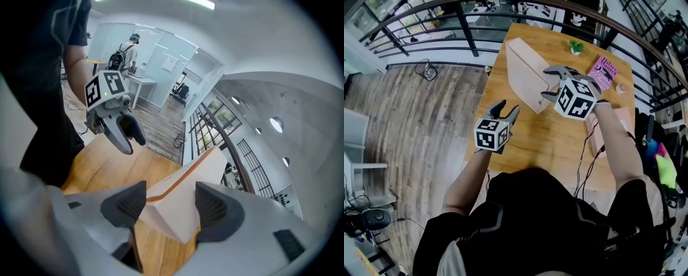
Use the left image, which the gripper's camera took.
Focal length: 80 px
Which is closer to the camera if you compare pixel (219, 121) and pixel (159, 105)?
pixel (159, 105)
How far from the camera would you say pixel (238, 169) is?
around 0.62 meters
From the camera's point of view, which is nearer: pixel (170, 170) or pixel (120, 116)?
pixel (120, 116)
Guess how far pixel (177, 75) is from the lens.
around 2.06 meters
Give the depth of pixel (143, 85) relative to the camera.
around 2.33 meters
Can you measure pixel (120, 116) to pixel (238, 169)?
around 0.95 meters
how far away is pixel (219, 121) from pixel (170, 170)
around 7.09 meters
